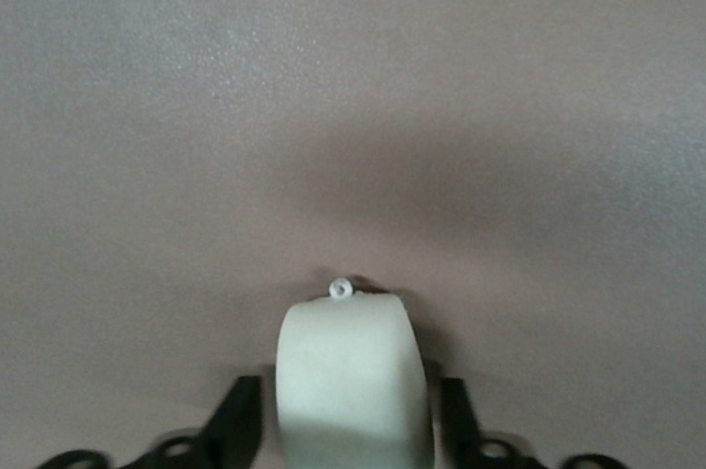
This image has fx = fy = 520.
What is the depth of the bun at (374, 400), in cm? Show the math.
Real size ≈ 3.8 cm
Opposite edges: (276, 410), (428, 395)
Apparent size = √((428 − 276)² + (410 − 395)²) = 153 px
Depth = focal length × real size / apparent size = 520 × 3.8 / 153 = 12.9 cm
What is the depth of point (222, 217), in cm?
15.1
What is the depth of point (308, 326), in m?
0.135
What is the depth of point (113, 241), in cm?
15.4
